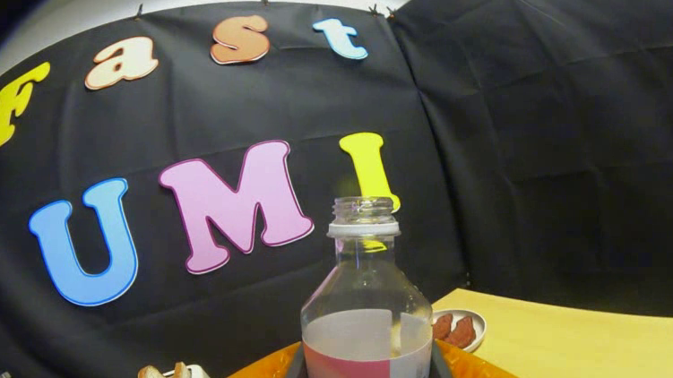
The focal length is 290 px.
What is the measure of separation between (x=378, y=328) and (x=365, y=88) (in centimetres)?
104.8

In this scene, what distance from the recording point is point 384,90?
1067 millimetres

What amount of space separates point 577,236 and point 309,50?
1177mm

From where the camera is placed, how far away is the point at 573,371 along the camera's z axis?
0.275 meters

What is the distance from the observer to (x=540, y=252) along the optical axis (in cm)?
82.9

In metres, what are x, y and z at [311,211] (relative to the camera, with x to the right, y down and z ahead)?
(-0.068, 0.069, 0.785)

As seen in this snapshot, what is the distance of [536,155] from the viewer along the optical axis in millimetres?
818

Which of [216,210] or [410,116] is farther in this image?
[410,116]

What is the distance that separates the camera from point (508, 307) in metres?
0.567

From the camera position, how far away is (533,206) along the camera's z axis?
845 millimetres

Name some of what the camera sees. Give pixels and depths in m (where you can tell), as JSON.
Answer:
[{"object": "clear plastic bottle", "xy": [366, 341]}, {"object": "light wooden table", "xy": [599, 350], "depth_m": 0.289}]

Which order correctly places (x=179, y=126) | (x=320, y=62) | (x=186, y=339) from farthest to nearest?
(x=320, y=62) > (x=179, y=126) > (x=186, y=339)

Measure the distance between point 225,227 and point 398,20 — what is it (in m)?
1.353

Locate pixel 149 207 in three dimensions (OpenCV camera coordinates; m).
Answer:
(-0.442, 0.030, 0.589)

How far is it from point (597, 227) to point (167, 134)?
1.284 meters

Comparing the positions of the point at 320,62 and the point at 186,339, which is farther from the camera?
the point at 320,62

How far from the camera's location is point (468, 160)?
1.044 m

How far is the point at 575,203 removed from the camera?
0.714 m
